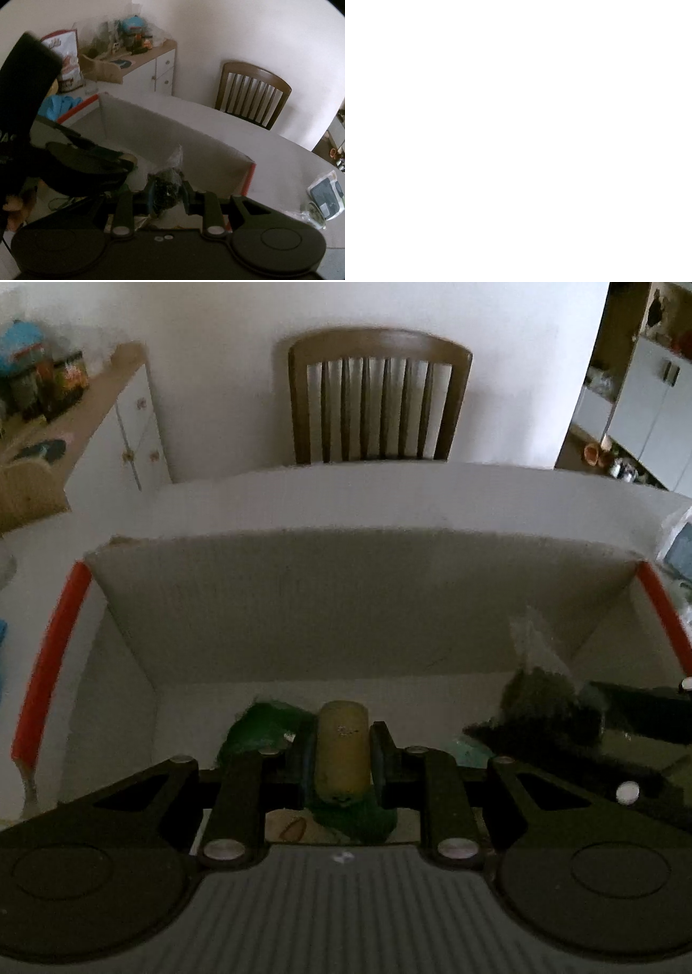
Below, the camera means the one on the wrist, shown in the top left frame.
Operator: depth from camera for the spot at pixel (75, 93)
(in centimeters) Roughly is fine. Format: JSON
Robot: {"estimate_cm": 46}
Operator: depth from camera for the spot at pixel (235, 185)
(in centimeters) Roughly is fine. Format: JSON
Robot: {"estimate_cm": 21}
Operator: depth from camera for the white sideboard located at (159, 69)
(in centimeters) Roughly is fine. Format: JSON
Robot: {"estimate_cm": 78}
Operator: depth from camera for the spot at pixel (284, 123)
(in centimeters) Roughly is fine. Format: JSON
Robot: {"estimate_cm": 94}
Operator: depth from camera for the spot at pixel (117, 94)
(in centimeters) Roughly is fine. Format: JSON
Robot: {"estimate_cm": 46}
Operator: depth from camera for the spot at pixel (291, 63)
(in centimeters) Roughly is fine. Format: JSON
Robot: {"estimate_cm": 66}
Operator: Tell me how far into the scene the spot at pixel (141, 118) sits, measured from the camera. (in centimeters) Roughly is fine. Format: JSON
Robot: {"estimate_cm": 24}
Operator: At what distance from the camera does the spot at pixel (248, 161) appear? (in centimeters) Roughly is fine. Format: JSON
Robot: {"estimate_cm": 17}
